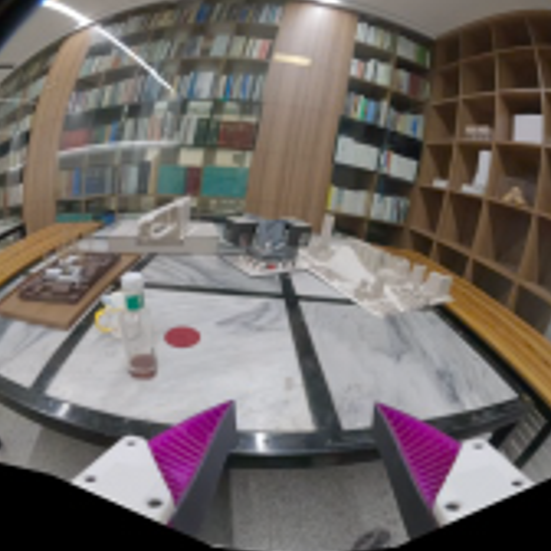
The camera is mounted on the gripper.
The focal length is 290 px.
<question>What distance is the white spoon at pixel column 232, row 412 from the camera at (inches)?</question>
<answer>No white spoon in view</answer>
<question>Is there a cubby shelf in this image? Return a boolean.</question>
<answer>True</answer>
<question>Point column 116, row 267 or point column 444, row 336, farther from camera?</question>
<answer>Point column 116, row 267</answer>
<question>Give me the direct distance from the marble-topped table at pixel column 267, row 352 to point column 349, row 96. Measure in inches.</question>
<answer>About 106.3 in</answer>
